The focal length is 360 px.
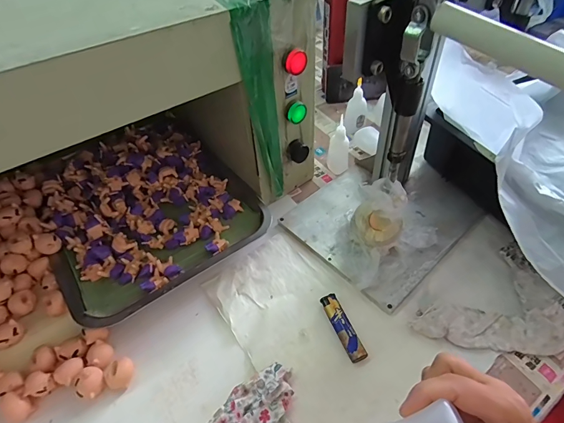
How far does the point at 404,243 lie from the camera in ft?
1.512

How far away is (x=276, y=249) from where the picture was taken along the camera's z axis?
49.0 centimetres

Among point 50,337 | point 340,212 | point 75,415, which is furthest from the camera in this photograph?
point 340,212

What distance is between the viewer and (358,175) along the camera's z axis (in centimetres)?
56.8

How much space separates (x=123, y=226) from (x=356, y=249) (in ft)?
1.058

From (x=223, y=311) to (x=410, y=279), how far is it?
234 millimetres

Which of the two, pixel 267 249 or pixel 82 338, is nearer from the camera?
pixel 82 338

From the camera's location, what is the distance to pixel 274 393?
0.355 meters

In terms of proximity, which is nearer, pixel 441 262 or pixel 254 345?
pixel 254 345

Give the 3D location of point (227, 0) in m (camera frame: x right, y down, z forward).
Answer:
(-0.052, -0.206, 0.351)

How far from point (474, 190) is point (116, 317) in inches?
19.46

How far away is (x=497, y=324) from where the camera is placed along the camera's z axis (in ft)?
1.286

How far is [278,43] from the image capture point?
389 millimetres

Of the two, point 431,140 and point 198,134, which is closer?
point 431,140

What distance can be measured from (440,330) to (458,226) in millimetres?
172

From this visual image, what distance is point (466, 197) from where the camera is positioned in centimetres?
51.3

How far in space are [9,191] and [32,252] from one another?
103 millimetres

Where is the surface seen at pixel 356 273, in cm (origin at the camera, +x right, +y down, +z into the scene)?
(9.5, 7.8, 44.2)

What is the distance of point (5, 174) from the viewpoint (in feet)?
1.689

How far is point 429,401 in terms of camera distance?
240mm

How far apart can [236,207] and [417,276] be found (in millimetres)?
264

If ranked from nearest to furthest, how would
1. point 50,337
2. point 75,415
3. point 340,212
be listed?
1. point 75,415
2. point 50,337
3. point 340,212

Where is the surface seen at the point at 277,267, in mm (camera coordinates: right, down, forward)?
(-5, 74, 471)
